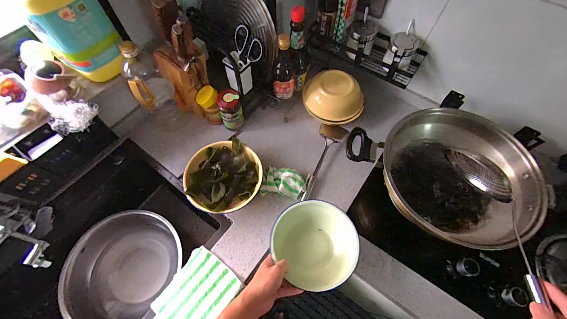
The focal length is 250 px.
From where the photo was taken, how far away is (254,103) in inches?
31.85

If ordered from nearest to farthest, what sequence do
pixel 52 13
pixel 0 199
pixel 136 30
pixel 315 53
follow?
pixel 52 13 → pixel 0 199 → pixel 136 30 → pixel 315 53

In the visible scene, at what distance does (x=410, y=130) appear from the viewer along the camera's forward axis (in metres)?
0.644

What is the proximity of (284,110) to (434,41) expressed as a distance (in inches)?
18.46

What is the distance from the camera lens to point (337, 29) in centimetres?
74.0

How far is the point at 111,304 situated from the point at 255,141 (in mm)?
654

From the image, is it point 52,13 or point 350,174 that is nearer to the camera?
point 52,13

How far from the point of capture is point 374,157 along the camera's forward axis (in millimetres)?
610

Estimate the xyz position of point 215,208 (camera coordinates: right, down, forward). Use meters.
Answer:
(-0.173, 0.125, 0.641)

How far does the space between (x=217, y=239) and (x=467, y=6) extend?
866mm

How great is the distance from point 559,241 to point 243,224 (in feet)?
2.602

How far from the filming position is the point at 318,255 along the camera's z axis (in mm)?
607

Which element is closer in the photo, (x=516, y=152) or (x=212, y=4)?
(x=516, y=152)

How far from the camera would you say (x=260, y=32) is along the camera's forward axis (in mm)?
685

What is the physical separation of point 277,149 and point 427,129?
0.415 m

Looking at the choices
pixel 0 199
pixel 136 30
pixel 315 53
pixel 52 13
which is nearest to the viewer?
pixel 52 13

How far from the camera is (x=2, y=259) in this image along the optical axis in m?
0.668

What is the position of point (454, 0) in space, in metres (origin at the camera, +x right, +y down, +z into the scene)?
(0.421, -0.390, 0.620)

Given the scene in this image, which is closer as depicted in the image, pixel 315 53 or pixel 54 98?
pixel 54 98

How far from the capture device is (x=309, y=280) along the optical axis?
1.926ft

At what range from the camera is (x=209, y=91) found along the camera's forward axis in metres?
0.729

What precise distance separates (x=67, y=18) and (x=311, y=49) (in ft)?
2.051

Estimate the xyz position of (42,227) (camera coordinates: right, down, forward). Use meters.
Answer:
(-0.585, 0.164, 0.612)
